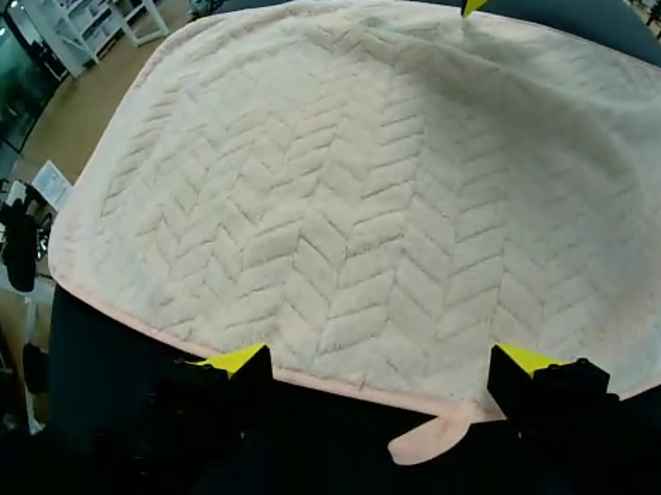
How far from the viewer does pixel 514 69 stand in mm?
162

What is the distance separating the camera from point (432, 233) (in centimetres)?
14.2

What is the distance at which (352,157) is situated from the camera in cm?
16.2

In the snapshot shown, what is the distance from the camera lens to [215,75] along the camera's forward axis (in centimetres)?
20.9

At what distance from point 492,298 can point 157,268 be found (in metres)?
0.190

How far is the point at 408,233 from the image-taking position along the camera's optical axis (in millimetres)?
144

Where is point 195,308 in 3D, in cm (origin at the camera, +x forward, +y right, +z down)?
(15.3, -7.6, 3.4)

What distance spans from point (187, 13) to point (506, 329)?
3.028 metres

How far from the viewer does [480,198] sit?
0.143m

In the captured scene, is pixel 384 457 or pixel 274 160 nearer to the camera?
pixel 384 457

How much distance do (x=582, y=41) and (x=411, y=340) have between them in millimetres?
326

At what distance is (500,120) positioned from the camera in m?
0.153

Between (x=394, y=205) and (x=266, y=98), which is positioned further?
(x=266, y=98)

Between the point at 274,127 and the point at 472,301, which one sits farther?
the point at 274,127

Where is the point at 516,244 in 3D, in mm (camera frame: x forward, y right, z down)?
(132, 94, -1)

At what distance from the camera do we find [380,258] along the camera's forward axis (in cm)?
14.3

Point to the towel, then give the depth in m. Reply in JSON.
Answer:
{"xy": [407, 168], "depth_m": 0.154}
